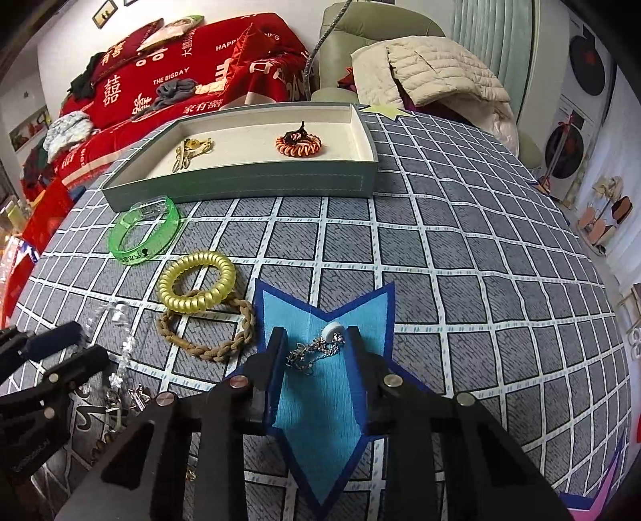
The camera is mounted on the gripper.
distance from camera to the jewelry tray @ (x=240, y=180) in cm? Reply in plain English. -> Close to 19.3 centimeters.
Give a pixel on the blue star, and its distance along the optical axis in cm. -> (x=321, y=421), 10.4 centimeters
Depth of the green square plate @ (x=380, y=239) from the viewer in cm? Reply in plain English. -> There isn't a green square plate in this view.
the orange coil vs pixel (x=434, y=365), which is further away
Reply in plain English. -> the orange coil
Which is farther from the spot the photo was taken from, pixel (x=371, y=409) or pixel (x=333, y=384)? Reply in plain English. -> The more distant is pixel (x=333, y=384).
